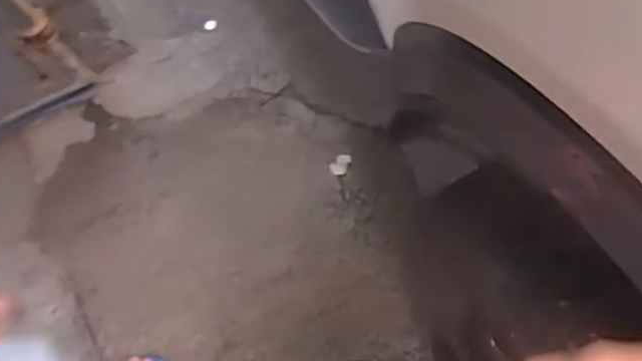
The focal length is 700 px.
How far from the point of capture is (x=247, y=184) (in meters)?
1.320

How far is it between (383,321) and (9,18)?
29.67 inches

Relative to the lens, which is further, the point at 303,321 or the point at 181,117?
the point at 181,117

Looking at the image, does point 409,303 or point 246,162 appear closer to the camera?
point 409,303

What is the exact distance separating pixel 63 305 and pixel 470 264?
0.688 metres

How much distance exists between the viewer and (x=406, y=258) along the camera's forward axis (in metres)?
1.230

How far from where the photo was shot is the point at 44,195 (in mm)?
1328

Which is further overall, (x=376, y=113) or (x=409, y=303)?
(x=376, y=113)

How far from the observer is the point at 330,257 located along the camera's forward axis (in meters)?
1.251

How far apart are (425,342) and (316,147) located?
1.321 ft

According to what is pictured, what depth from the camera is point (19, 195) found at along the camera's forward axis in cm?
132.9

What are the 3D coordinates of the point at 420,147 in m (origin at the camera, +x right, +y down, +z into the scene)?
(0.187, -0.061, 1.292)

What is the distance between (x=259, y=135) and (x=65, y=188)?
1.150 ft

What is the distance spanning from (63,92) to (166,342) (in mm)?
474

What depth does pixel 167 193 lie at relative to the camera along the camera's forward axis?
4.361 feet

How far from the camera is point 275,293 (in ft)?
4.085

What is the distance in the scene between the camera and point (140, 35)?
1.416 meters

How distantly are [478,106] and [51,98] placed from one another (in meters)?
0.769

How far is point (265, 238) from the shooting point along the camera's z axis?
1.282m

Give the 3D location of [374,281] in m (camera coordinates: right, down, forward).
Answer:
(0.095, 0.171, 1.221)

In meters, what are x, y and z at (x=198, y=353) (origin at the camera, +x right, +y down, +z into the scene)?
(-0.200, 0.286, 1.242)
